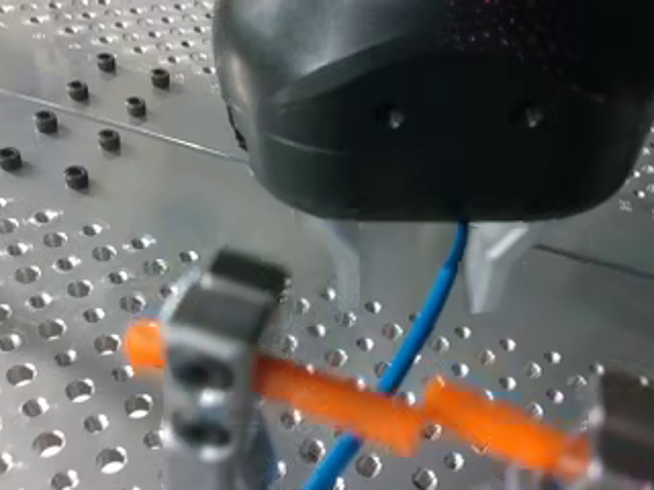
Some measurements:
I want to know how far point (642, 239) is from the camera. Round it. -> Around 33 centimeters.
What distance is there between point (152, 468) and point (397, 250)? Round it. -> Around 14 centimeters.
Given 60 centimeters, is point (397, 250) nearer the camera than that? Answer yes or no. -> Yes.
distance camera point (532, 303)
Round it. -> Around 28 centimeters.
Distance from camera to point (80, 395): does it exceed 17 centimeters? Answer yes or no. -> Yes.
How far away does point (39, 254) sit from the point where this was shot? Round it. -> Around 25 centimeters.
